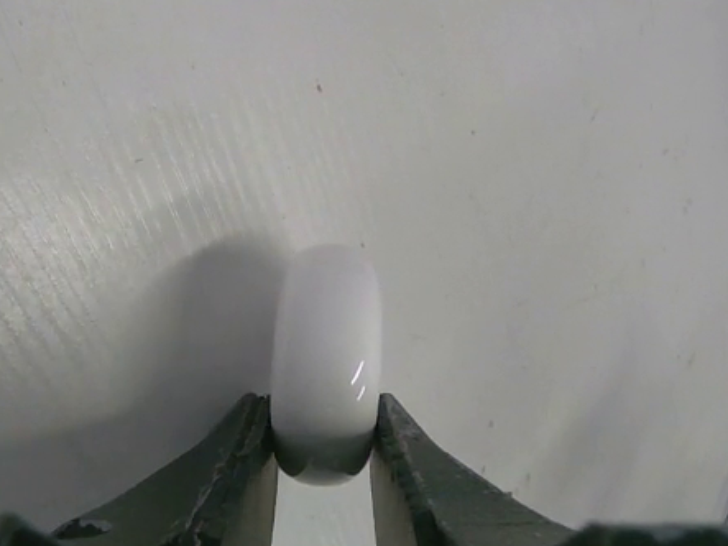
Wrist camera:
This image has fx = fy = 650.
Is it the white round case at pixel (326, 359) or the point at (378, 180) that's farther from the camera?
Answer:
point at (378, 180)
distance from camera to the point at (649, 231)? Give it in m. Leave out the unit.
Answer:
0.341
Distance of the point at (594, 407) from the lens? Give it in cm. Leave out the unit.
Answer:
29.6
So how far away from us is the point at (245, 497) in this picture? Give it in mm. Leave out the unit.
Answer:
90
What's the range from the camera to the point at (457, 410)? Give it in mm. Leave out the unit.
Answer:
212
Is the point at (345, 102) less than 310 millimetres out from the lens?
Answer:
yes
